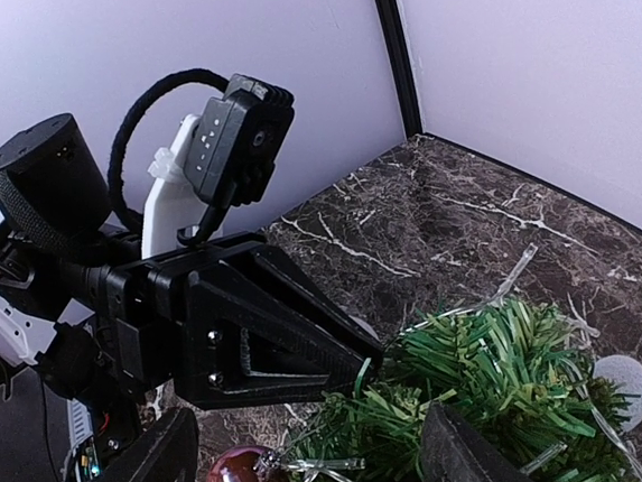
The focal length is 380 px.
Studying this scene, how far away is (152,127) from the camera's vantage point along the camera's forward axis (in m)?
0.542

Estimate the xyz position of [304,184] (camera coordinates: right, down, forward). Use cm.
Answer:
(-3.3, -11.1, 75.0)

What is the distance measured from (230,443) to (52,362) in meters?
0.236

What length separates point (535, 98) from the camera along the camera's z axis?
51.8cm

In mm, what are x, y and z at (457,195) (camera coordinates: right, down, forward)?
(225, -74, 603)

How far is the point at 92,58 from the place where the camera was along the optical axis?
444 mm

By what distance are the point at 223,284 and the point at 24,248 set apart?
6.04 inches

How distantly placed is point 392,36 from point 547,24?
334 millimetres

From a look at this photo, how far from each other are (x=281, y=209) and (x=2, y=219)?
55.5cm

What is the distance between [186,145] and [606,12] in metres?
0.521

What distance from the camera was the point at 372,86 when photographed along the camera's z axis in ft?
2.410

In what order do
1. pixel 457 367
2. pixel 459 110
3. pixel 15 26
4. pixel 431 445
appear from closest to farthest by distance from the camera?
pixel 431 445 < pixel 457 367 < pixel 15 26 < pixel 459 110

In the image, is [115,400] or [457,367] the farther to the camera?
[115,400]

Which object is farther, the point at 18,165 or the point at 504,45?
the point at 504,45

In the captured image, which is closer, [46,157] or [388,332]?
[46,157]

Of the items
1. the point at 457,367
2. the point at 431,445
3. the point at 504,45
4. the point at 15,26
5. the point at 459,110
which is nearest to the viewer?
the point at 431,445

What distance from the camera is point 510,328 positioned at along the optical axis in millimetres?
133

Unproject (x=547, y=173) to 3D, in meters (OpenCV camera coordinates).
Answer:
(0.392, -0.115, 0.578)

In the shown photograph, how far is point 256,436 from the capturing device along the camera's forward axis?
0.394 m

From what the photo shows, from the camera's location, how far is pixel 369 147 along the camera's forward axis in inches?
31.46

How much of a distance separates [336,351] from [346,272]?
406 mm

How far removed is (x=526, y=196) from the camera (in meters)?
0.551

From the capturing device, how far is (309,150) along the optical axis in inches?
28.50
